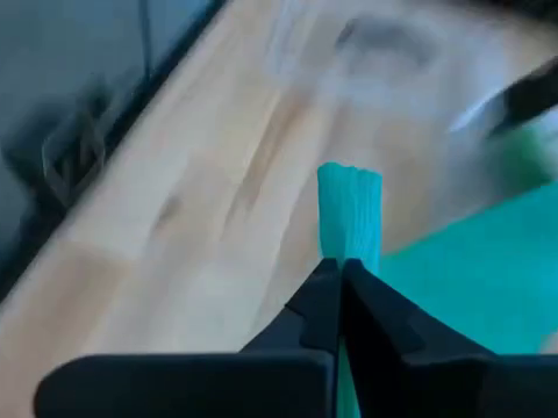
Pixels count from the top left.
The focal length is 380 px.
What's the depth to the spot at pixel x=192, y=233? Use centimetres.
Estimated at 26.7 centimetres.
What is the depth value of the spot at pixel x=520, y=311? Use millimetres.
Depth: 239 millimetres.
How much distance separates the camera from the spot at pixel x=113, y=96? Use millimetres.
It's roughly 313 millimetres from the lens.
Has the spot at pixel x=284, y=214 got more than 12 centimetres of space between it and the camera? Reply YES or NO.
YES
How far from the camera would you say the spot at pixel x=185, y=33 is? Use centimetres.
38.6 centimetres, roughly.
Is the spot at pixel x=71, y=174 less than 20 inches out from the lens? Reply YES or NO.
YES
